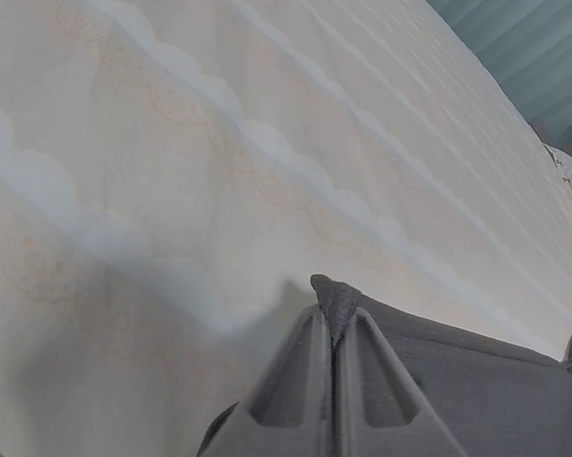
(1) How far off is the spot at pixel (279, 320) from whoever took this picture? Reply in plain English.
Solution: It's roughly 0.112 m from the lens.
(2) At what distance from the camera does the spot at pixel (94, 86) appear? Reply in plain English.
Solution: Somewhere near 0.097 m.
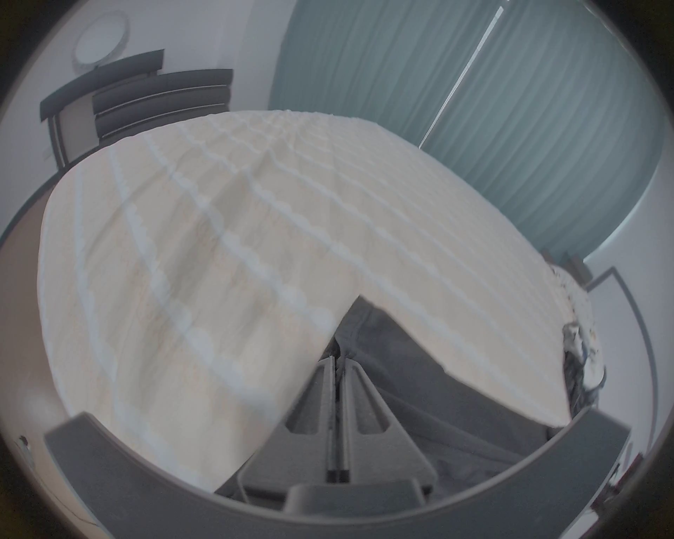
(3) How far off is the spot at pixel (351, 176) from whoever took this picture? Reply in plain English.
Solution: It's roughly 0.323 m from the lens.
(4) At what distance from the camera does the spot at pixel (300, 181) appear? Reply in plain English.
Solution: Somewhere near 0.256 m.
